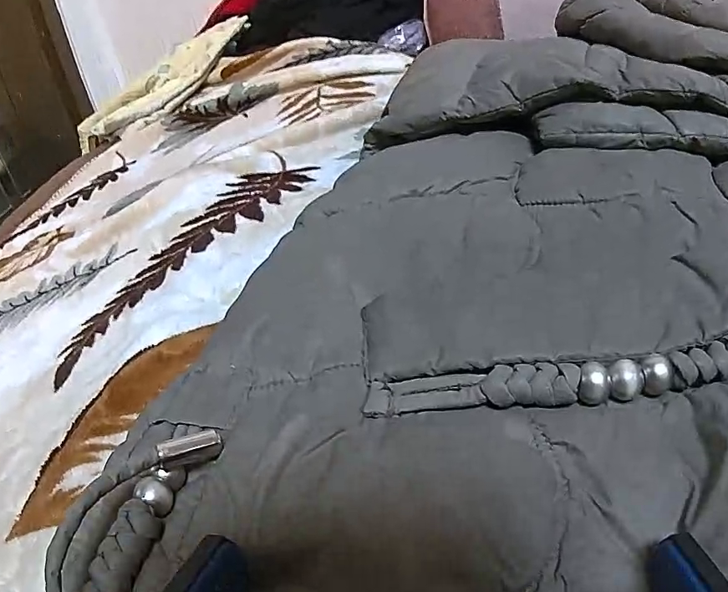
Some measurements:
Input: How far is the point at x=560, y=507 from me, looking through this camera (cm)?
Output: around 9.5 cm
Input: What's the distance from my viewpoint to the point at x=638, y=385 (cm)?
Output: around 11.7 cm
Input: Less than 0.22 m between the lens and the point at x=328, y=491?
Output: yes
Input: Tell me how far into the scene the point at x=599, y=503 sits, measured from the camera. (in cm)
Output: around 9.3 cm
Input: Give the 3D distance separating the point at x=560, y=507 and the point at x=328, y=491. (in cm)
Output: around 5.2 cm
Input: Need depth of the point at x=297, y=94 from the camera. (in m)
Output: around 0.566 m
